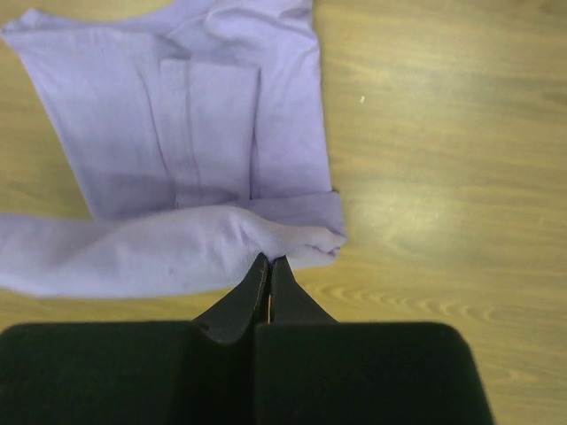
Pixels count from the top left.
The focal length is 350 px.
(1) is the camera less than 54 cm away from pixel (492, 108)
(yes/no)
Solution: yes
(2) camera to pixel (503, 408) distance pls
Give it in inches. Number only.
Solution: 15.7
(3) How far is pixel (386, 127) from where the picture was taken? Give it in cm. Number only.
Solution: 29.4
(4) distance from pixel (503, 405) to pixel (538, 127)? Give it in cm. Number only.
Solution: 31.8
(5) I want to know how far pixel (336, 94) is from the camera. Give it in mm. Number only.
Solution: 287
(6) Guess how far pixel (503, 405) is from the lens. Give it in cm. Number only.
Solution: 39.8
